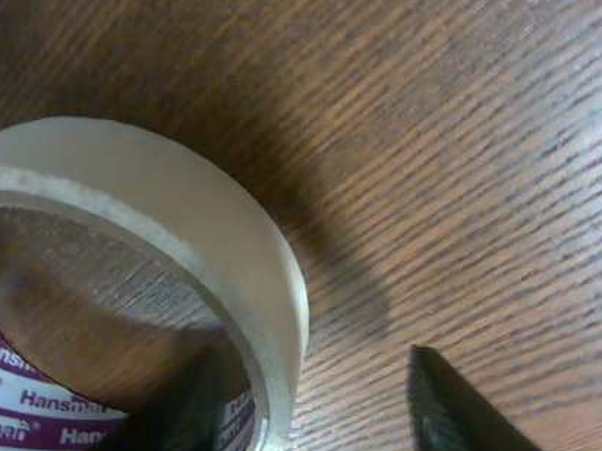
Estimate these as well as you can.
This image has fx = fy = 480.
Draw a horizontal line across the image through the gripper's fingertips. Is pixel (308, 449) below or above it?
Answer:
below
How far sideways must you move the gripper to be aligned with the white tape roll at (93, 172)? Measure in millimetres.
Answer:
left 35 mm
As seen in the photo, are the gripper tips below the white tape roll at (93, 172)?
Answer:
yes
